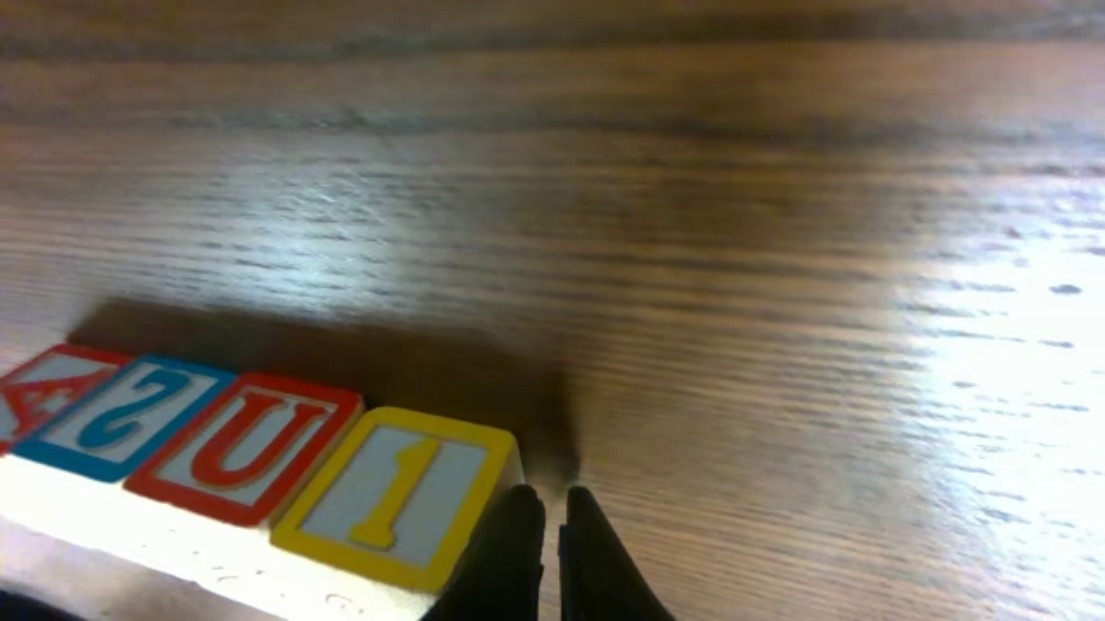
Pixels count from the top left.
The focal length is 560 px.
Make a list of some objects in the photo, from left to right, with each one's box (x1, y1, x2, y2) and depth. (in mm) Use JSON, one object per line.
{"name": "wooden letter block", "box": [0, 345, 129, 454], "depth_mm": 117}
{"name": "wooden letter block", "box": [14, 357, 233, 481], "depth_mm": 101}
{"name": "wooden letter block", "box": [124, 374, 363, 526], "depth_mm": 97}
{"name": "wooden letter block", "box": [271, 407, 521, 592], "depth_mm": 86}

